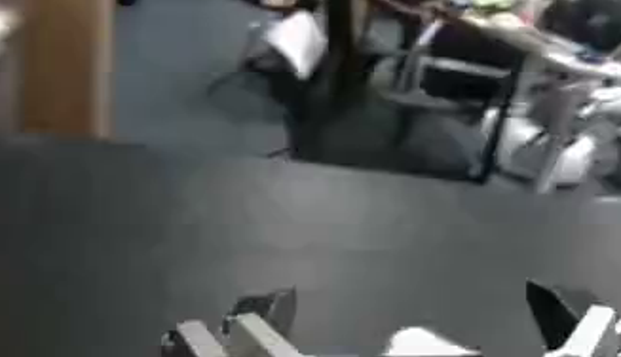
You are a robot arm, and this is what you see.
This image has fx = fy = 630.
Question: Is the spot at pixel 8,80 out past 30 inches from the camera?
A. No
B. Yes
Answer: B

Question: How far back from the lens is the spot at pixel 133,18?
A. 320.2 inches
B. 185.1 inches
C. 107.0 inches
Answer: B

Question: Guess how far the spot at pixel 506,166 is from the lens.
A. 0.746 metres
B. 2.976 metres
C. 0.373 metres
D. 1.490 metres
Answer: B

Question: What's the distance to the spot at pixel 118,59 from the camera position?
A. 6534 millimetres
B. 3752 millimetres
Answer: B

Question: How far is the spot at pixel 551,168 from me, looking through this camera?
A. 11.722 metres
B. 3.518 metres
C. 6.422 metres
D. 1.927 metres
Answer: D

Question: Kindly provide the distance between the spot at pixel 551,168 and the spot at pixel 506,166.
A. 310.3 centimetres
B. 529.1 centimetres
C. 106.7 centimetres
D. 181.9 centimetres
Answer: C

